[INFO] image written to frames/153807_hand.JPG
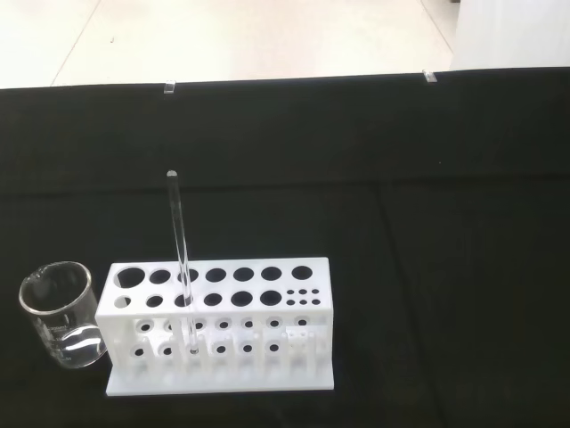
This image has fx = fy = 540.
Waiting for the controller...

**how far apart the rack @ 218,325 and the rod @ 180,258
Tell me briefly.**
It's about 13.3 centimeters.

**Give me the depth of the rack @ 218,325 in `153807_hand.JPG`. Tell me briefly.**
About 59.1 centimeters.

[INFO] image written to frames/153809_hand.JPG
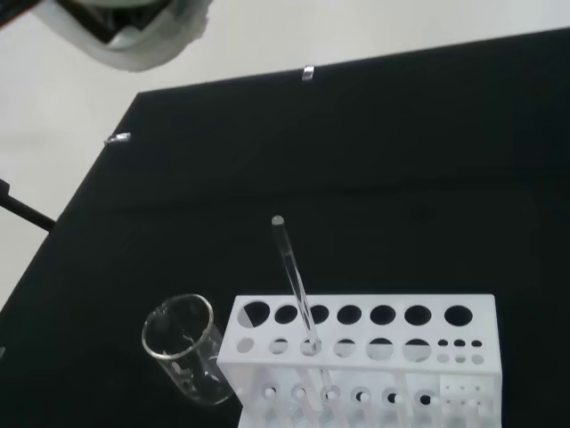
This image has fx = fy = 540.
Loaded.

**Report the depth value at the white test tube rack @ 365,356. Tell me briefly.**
Approximately 43.0 centimeters.

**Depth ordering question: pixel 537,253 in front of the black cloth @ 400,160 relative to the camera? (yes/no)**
yes

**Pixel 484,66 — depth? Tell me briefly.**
The camera is 84.0 centimeters from pixel 484,66.

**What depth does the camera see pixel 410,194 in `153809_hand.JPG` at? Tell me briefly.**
Somewhere near 67.9 centimeters.

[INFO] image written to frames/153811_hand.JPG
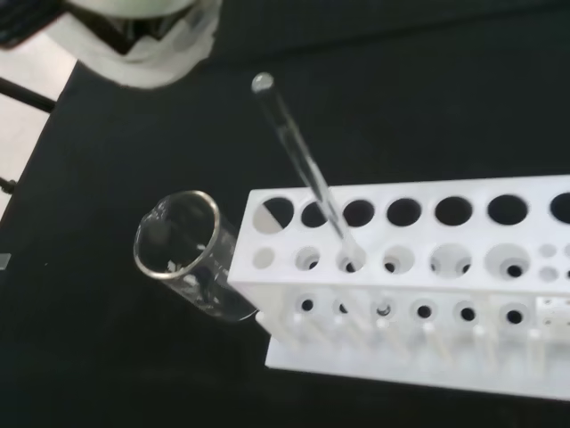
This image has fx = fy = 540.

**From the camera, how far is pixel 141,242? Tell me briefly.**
38.7 centimeters, roughly.

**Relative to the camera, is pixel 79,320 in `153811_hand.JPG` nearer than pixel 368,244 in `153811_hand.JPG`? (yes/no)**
no

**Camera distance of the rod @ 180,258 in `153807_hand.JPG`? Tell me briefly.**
48.7 centimeters.

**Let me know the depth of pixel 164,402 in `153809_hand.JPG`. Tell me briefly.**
Depth: 55.2 centimeters.

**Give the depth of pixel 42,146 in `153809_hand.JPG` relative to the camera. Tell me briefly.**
Its depth is about 232.6 centimeters.

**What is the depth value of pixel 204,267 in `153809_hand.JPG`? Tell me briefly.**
It's 67.7 centimeters away.

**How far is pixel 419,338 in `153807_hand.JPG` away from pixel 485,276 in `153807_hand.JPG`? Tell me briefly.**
Somewhere around 13.3 centimeters.

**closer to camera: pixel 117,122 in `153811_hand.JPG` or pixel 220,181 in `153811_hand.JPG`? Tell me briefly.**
Pixel 220,181 in `153811_hand.JPG` is nearer the lens.

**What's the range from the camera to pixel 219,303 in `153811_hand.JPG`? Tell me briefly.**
Somewhere near 40.7 centimeters.

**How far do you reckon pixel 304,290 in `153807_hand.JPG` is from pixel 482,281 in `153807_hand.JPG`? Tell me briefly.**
Around 25.2 centimeters, point to point.

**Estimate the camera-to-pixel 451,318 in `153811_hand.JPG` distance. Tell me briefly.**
Estimated at 36.6 centimeters.

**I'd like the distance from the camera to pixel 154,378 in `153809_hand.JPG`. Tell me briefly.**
Close to 57.6 centimeters.

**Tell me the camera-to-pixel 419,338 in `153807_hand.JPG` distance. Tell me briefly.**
Roughly 60.1 centimeters.

